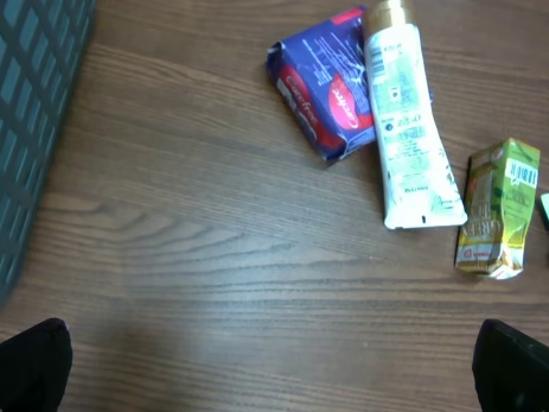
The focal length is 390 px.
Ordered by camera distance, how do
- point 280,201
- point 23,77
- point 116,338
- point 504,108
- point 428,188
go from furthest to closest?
point 504,108, point 280,201, point 428,188, point 116,338, point 23,77

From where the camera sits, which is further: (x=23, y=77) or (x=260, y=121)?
(x=260, y=121)

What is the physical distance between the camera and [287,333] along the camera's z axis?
1.178ft

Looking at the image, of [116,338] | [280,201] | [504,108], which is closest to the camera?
[116,338]

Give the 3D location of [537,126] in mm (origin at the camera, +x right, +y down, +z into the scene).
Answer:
(323, -97, 475)

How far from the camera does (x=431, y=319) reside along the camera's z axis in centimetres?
39.0

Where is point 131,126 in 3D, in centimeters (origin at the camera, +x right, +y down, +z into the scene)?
(-14.2, -7.8, 37.5)

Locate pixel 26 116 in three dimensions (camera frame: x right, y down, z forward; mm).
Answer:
(-166, -60, 252)

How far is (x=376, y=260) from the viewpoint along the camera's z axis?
15.47 inches

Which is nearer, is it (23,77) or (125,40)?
(23,77)

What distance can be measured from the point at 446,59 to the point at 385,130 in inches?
7.39

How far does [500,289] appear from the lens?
413 millimetres

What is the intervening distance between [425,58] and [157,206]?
358mm

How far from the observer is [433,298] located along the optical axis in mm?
395

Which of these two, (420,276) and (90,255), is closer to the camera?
(90,255)

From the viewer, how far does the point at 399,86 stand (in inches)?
13.72

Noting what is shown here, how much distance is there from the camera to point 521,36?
50.6 centimetres

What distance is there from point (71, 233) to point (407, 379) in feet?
1.123

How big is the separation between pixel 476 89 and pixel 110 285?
46.4 centimetres

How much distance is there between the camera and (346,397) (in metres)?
0.356

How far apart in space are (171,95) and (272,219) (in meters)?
0.163

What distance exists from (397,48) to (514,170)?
0.557 ft

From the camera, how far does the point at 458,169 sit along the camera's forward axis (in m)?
0.438
